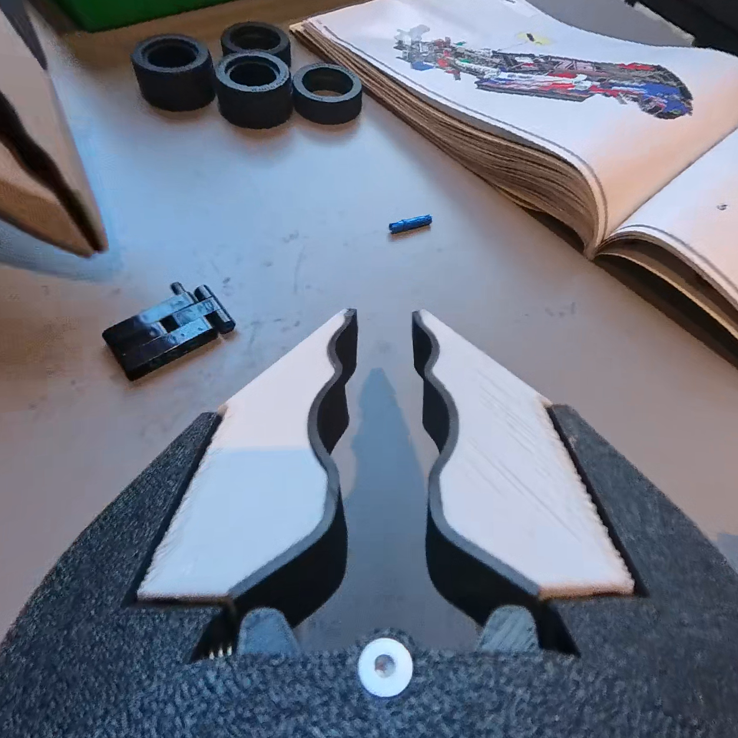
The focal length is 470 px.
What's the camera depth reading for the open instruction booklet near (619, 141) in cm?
about 24.0 centimetres
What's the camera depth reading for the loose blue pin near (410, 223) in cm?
about 24.6 centimetres
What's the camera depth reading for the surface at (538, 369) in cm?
about 21.2 centimetres
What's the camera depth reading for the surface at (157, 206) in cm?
about 24.5 centimetres
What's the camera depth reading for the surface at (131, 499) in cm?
about 7.8 centimetres
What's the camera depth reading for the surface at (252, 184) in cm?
about 25.8 centimetres
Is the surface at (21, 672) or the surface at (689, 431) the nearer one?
the surface at (21, 672)
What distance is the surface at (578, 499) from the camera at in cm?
about 7.5 centimetres
